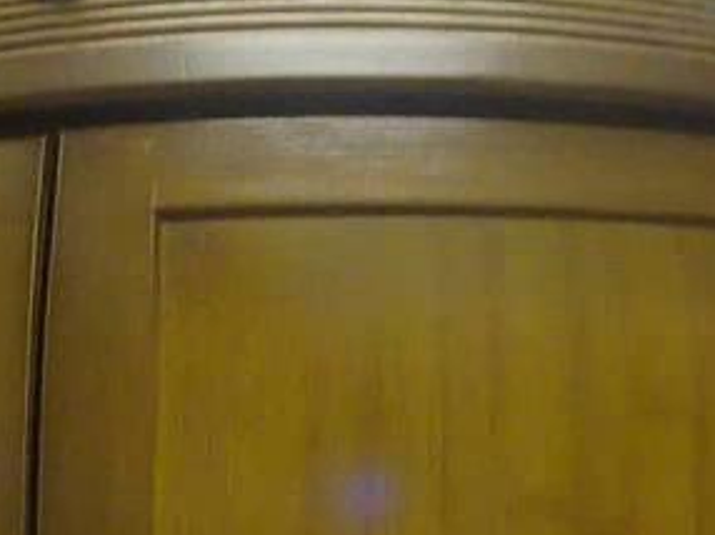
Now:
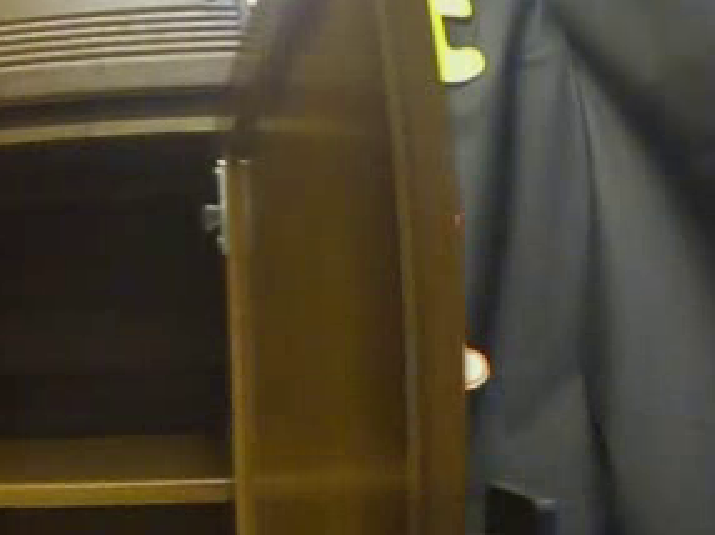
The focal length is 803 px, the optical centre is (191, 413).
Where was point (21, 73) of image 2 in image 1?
[557, 42]
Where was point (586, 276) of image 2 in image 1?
out of view
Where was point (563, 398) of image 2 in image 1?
out of view
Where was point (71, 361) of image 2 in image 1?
hidden
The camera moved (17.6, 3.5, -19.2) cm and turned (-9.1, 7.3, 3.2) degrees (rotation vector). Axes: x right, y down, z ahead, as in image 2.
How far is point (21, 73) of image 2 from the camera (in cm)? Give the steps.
Same point in image 1: (557, 42)
Lens distortion: too large to triangulate
Depth ≈ 39.6 cm
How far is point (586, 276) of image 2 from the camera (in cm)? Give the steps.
Same point in image 1: out of view, so can't triangulate
Depth ≈ 108.8 cm
